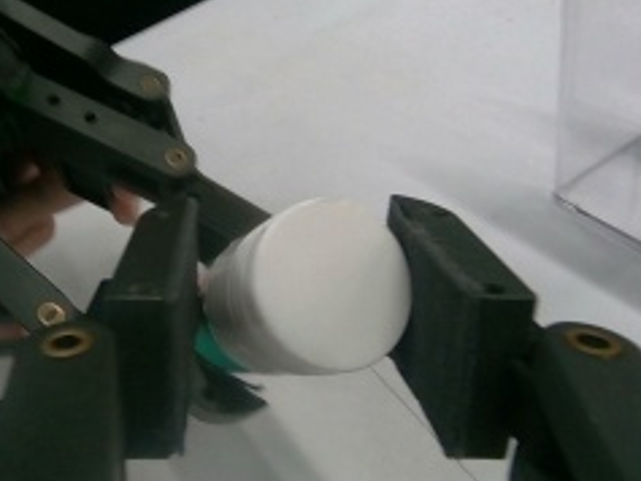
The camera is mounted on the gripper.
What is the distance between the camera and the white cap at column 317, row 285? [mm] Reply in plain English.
86 millimeters, roughly.

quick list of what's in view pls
two black grippers, capped item, clear container, part of a hand, white surface

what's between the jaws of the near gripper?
a round white cap

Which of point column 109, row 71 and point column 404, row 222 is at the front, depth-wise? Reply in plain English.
Going with point column 404, row 222.

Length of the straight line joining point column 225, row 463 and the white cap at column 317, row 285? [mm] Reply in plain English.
About 131 millimeters, straight-line.

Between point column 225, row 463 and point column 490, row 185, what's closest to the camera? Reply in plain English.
Point column 225, row 463 is nearer.

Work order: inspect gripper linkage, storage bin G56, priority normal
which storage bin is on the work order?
G56

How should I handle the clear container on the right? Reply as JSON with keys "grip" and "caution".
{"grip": "gentle, on the side walls", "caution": "walls are see-through, so check the edges before closing the jaws"}

